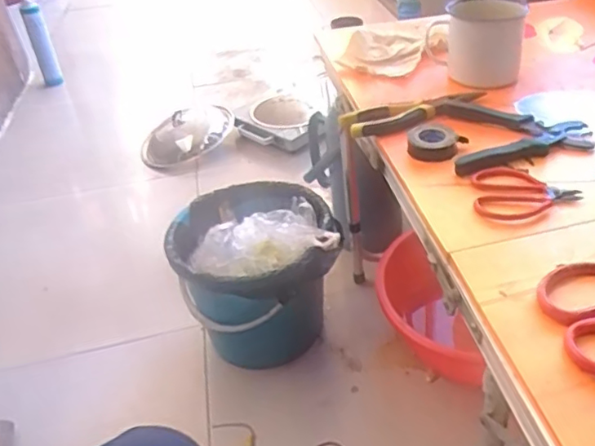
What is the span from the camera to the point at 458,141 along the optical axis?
24.07 inches

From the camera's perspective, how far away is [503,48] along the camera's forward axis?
2.289 ft

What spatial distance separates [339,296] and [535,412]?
847 mm

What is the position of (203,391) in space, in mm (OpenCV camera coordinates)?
(-165, 305, 1151)

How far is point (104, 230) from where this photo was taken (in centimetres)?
169.1

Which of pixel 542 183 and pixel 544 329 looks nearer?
pixel 544 329

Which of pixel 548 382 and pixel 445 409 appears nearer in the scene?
pixel 548 382

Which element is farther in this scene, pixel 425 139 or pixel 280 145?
pixel 280 145

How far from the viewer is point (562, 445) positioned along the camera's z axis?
14.41 inches

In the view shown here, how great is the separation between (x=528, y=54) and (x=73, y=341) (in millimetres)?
1245

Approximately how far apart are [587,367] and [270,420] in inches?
28.65

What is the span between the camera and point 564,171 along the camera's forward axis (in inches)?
22.13

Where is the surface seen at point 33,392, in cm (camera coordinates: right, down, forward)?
(-45.2, 29.1, 114.2)

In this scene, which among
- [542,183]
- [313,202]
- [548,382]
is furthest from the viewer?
[313,202]

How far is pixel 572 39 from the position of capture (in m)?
0.799

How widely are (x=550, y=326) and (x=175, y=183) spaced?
1.382 metres

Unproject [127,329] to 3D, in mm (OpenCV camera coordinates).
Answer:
(-402, 253, 1536)

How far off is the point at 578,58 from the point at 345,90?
1.072ft

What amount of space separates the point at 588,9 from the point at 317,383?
0.777m

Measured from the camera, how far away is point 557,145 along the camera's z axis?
0.597 meters

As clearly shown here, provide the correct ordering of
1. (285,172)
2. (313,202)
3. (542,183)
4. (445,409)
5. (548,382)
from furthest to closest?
(285,172), (313,202), (445,409), (542,183), (548,382)

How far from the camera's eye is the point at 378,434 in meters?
0.984

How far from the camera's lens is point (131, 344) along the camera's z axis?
1222mm
